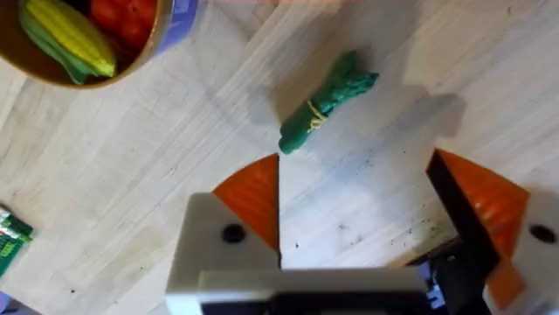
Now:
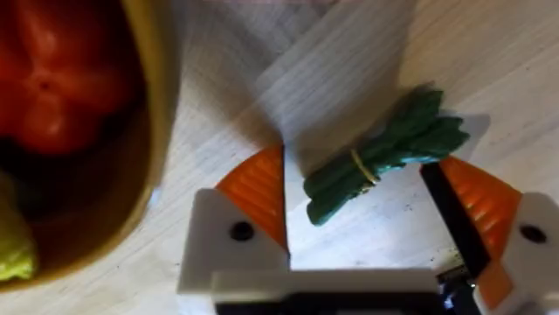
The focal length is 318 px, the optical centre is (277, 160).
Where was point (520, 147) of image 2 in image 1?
[440, 112]
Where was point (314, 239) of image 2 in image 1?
[299, 191]
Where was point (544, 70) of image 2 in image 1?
[432, 51]
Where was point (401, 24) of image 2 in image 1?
[325, 24]
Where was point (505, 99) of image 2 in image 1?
[411, 72]
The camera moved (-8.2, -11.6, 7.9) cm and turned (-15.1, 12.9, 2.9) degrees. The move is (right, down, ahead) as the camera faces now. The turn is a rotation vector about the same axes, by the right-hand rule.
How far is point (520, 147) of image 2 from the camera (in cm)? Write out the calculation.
Same point in image 1: (440, 112)
Lens distortion: small
With the camera's turn undone = (440, 112) rotated by (15.1, -12.9, -2.9) degrees = (362, 22)
Shift in x = 362 - 520 = -158 px
Pixels from centre = 362 - 277 = 85 px
Depth = (focal length * move right - pixels from centre * move ahead) / shift = (318 * (-8.2) - 85 * 7.9) / (-158) = (-2607.6 - 671.5) / (-158) = -3279.1 / (-158) = 20.8 cm
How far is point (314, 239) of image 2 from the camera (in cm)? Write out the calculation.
Same point in image 1: (299, 191)
Lens distortion: small
With the camera's turn undone = (299, 191) rotated by (15.1, -12.9, -2.9) degrees = (226, 107)
Shift in y = 107 - 239 = -132 px
Pixels from centre = 107 - 160 = -53 px
Depth = (focal length * move down - pixels from centre * move ahead) / shift = (318 * (-11.6) - (-53) * 7.9) / (-132) = (-3688.8 - (-418.7)) / (-132) = -3270.1 / (-132) = 24.8 cm
